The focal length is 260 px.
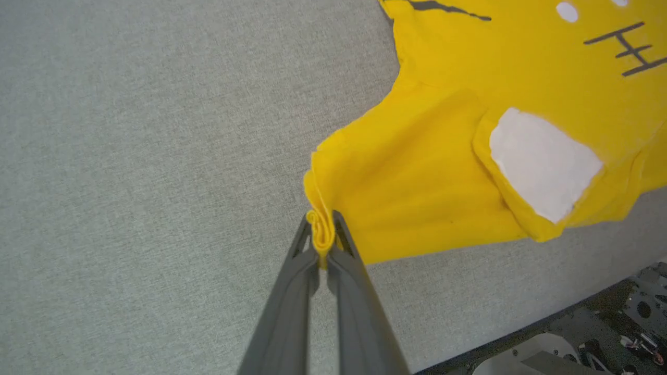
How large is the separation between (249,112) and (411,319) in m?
0.175

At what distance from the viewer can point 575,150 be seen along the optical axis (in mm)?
164

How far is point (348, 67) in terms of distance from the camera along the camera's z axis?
0.180m

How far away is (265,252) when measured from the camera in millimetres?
162

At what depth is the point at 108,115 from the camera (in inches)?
6.76

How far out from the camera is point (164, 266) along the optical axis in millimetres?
158

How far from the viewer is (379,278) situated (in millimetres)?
166

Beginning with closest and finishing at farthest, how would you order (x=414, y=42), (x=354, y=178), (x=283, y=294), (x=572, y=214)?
(x=283, y=294), (x=354, y=178), (x=572, y=214), (x=414, y=42)

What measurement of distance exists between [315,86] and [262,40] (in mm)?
55

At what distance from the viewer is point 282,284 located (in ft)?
0.231

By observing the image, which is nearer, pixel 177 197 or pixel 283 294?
pixel 283 294

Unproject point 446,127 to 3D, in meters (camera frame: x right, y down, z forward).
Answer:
(0.072, -0.047, 0.163)

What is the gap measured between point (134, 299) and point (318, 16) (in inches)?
9.17

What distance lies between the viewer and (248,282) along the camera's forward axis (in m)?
0.160

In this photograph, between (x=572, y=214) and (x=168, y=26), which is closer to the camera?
(x=572, y=214)

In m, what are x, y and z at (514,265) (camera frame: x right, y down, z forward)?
(0.124, 0.045, 0.172)

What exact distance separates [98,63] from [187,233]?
0.150 m

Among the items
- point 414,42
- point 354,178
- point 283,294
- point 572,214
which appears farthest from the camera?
point 414,42

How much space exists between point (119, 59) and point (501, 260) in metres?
0.310

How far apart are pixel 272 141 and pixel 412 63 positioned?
0.111 meters

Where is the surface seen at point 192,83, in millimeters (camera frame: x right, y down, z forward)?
(-99, -83, 176)

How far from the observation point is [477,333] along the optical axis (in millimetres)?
165

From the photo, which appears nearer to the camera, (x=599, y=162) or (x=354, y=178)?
(x=354, y=178)
